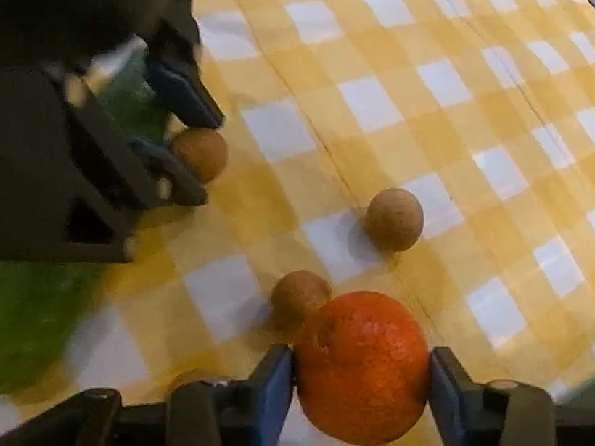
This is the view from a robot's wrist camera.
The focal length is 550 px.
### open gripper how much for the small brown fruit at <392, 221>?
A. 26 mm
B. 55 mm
A

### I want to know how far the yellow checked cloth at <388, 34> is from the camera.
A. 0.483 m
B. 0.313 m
B

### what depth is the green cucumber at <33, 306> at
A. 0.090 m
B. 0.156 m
B

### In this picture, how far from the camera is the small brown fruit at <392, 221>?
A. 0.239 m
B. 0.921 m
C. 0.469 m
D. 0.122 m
A

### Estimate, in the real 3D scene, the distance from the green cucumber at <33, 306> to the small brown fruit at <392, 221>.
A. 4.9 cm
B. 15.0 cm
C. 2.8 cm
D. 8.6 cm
B

